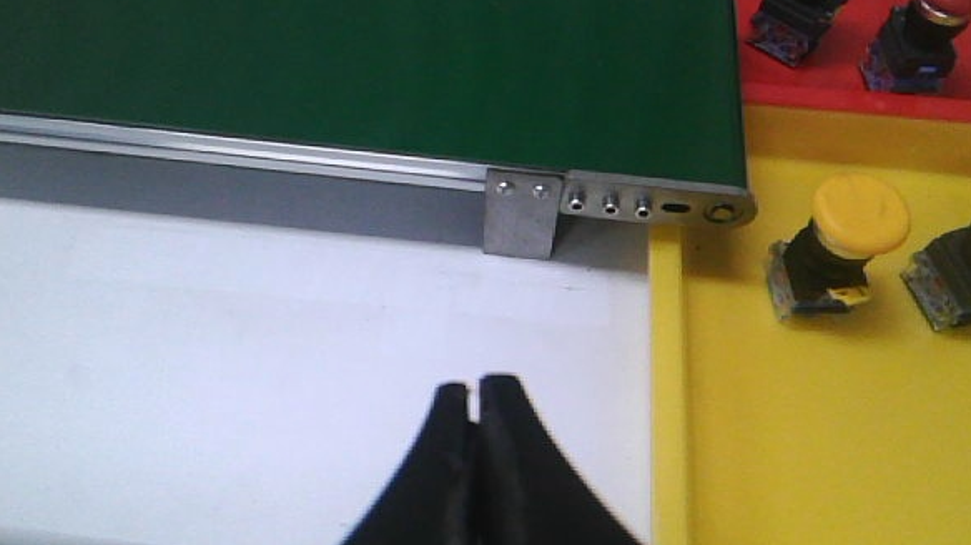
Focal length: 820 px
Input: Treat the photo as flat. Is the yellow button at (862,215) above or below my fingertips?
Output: In the photo, the yellow button at (862,215) is above the fingertips.
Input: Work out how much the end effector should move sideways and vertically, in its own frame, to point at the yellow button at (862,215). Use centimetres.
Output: To center the yellow button at (862,215) on the tool axis, the gripper moves 14.9 cm to the right and 4.1 cm down.
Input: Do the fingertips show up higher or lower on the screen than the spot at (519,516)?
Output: In the camera image, the fingertips appear higher than the spot at (519,516).
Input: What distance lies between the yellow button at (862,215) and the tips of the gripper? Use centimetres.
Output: The distance separating the yellow button at (862,215) from the fingertips is 25.9 cm.
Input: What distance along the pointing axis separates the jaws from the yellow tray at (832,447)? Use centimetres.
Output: Along where the gripper points, the separation between its tips and the yellow tray is 19.9 cm.
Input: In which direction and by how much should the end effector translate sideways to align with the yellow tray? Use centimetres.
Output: Compared with the fingertips, the yellow tray sits off to the side by 15.0 cm to the right.
